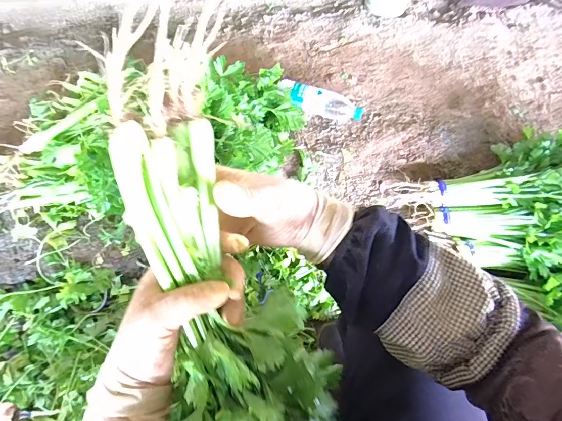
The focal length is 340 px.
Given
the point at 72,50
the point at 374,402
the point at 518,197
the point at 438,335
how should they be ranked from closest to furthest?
the point at 438,335 < the point at 374,402 < the point at 518,197 < the point at 72,50

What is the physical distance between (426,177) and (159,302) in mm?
783

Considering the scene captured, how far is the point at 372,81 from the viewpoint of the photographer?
3.303 feet

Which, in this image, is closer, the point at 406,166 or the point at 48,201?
the point at 48,201

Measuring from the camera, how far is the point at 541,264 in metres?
0.752

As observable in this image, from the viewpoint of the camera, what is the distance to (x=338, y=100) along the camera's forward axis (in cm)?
89.9

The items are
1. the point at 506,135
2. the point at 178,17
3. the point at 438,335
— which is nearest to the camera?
the point at 438,335

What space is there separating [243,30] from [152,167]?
3.351 feet

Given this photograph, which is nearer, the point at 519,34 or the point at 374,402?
the point at 374,402

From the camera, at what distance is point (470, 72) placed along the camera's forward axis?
1.038 meters

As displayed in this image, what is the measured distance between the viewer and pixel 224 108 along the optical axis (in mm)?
647

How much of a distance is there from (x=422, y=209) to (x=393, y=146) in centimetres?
17.9

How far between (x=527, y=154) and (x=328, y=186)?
1.507 feet

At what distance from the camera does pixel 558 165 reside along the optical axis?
0.776m

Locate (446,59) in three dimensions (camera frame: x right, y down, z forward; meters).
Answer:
(0.506, -0.463, 1.058)

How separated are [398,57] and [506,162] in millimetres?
462

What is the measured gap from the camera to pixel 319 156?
2.823ft

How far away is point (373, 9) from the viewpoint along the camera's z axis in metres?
1.155

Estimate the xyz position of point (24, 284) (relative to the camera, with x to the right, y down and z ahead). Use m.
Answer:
(-0.537, 0.156, 0.722)

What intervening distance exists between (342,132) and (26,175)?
724 mm

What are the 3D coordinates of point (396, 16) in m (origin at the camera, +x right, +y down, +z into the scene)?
(0.389, -0.651, 1.156)

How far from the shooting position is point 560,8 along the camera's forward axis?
121.1 cm

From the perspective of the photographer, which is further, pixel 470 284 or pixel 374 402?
pixel 374 402
